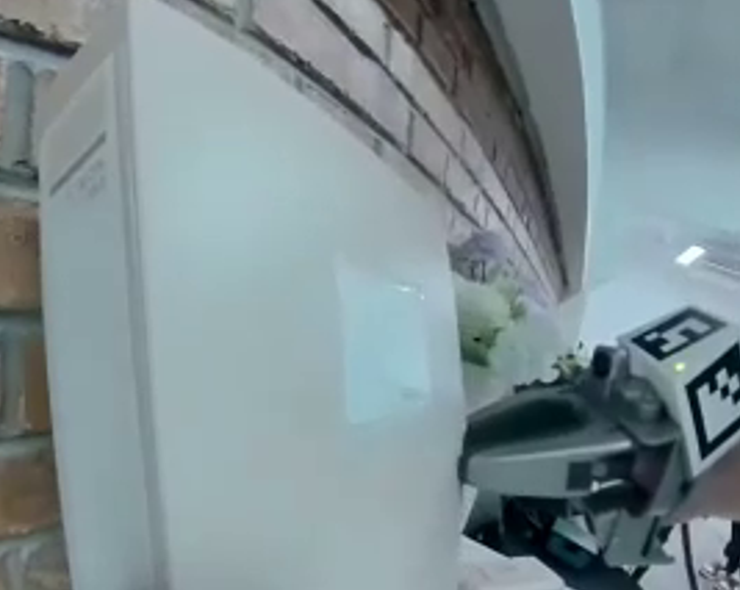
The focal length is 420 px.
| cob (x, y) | can't see any cob |
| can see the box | true |
